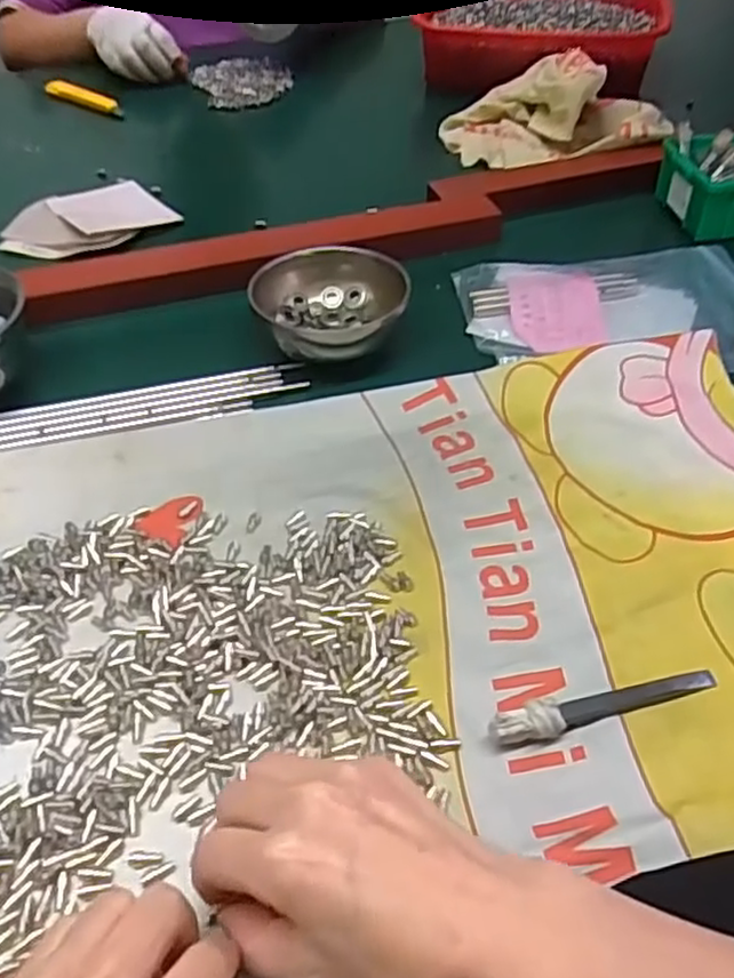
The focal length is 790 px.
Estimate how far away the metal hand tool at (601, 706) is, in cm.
34.7
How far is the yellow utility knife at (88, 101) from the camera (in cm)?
88.8
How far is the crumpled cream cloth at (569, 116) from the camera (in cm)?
78.3
